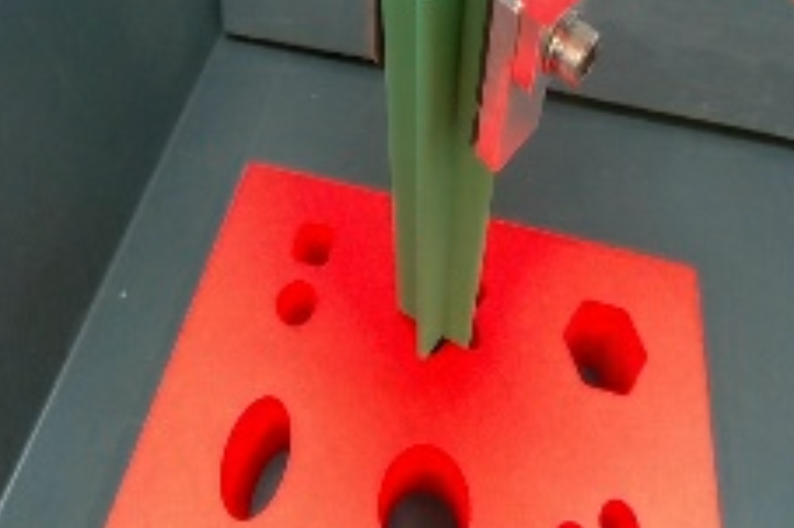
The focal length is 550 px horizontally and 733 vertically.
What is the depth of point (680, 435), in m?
0.22
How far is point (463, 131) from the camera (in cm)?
14.6
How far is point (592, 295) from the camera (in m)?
0.25
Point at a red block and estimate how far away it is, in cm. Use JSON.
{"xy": [571, 452], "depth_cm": 22.0}
